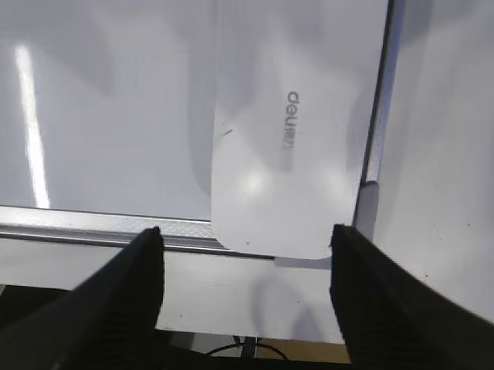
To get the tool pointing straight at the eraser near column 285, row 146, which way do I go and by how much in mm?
18 mm to the right / 18 mm up
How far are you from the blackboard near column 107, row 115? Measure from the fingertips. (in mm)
114 mm
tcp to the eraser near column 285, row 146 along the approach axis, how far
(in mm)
47 mm
